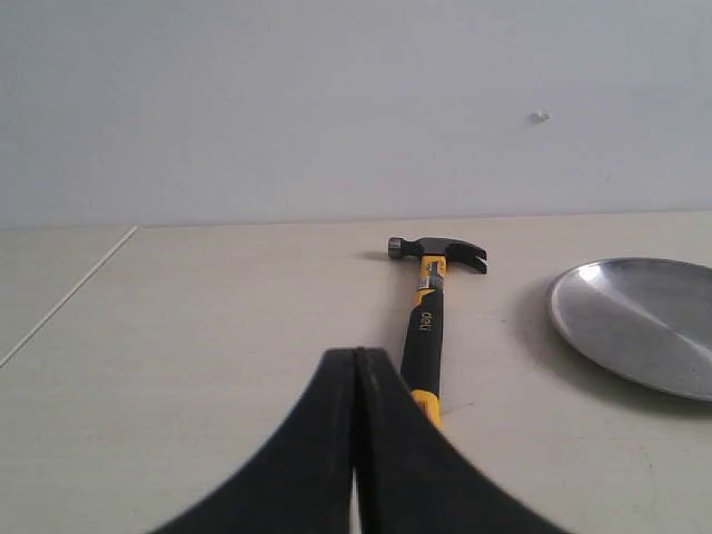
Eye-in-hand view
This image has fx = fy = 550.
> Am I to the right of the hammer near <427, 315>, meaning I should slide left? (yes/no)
no
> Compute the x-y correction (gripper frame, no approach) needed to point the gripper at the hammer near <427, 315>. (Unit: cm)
6.0 to the right, 14.5 down
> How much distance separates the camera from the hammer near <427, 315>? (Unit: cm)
45.6
